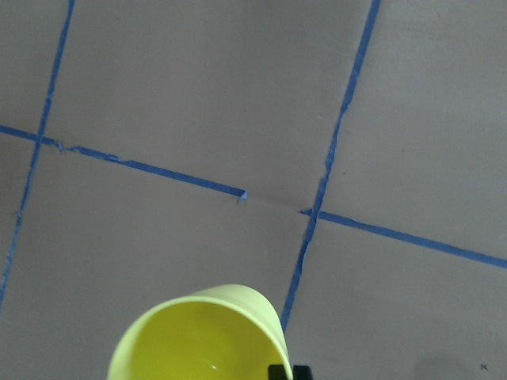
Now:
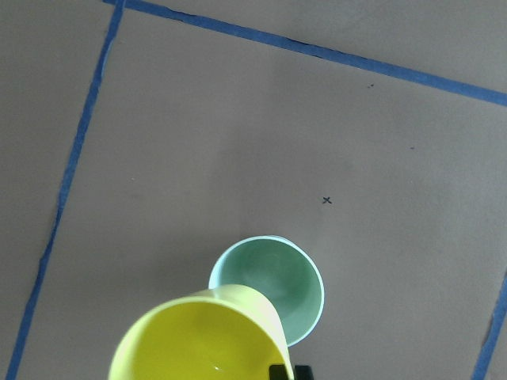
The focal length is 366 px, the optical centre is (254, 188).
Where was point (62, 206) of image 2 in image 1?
hidden
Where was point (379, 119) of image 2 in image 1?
out of view
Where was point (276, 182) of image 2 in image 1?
[442, 353]
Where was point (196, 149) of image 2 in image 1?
[378, 326]
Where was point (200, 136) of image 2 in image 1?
[381, 317]
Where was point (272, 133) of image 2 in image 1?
[439, 316]
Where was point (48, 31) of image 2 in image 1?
[258, 233]
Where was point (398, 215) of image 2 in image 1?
out of view
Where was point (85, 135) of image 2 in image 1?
[290, 313]
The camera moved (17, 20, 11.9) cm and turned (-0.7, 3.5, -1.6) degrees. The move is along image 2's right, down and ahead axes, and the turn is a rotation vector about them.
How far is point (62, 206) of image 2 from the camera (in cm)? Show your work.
Same point in image 1: hidden, so can't triangulate
Estimated depth ≈ 34.4 cm
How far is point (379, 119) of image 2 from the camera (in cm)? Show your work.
Same point in image 1: out of view, so can't triangulate
Estimated depth ≈ 31.7 cm
